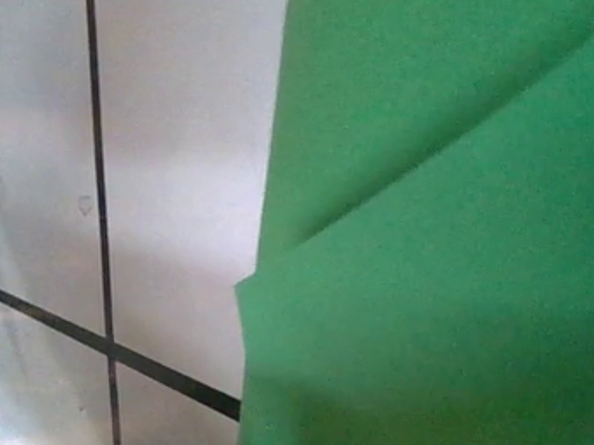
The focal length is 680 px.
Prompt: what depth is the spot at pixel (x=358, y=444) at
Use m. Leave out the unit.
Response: 0.078

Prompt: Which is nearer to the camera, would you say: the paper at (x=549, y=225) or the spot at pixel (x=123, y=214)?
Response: paper at (x=549, y=225)

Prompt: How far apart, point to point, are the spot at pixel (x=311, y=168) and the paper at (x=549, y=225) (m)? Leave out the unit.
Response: 0.031

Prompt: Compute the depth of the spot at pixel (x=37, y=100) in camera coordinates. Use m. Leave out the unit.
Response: 0.161

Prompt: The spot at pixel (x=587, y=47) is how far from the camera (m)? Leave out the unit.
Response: 0.058

